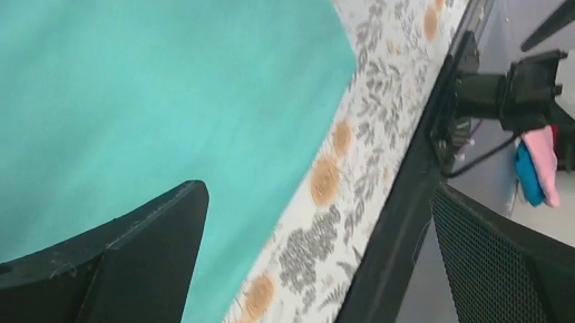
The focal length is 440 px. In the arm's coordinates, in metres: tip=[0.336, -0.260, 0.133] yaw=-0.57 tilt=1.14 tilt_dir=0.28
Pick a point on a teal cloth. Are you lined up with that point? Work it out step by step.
Teal cloth: pixel (164, 50)
Where the gripper would land if it went straight down: (144, 161)
Offset right in the image: about 0.012 m
Offset up in the image: about 0.052 m
Image right, in the arm's axes = (cos(yaw), sin(yaw)) = (cos(-0.57), sin(-0.57)) = (0.842, -0.540)
Image up, in the arm's axes = (-sin(yaw), cos(yaw)) = (0.540, 0.842)
Move = offset right * image right + offset up * image up = 0.012 * (0.842, -0.540) + 0.052 * (0.540, 0.842) = (0.038, 0.037) m
Goal = tip + move = (0.336, -0.260) + (0.038, 0.037) = (0.374, -0.223) m
Length of the move = sqrt(0.038^2 + 0.037^2) = 0.053 m
Lined up (within 0.02 m)? 0.053 >= 0.02, so no
